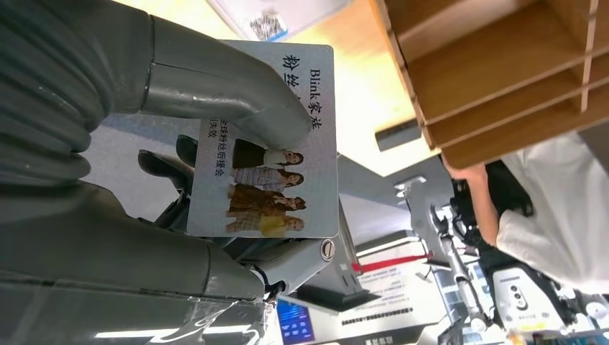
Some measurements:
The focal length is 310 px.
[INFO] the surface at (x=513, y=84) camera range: 19.5 cm
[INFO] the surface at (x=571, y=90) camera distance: 20.1 cm
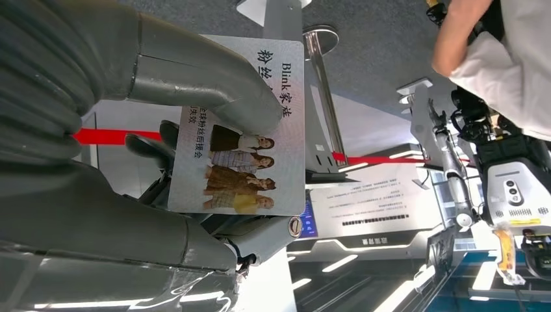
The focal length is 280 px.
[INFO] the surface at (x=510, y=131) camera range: 157.3 cm
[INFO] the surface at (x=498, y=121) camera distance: 160.5 cm
